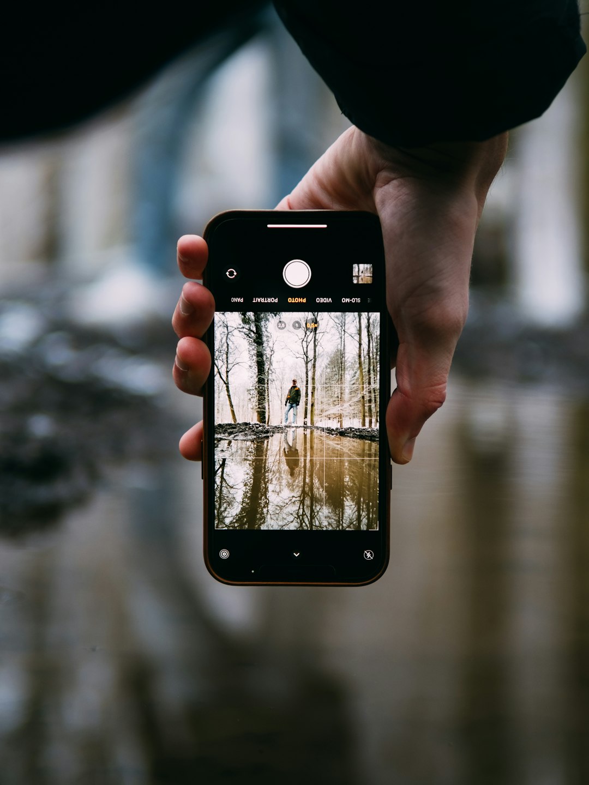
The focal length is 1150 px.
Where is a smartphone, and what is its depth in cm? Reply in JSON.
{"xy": [297, 399], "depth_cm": 46.4}
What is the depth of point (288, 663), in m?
0.610
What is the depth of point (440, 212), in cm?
43.2
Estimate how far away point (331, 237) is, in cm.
46.2
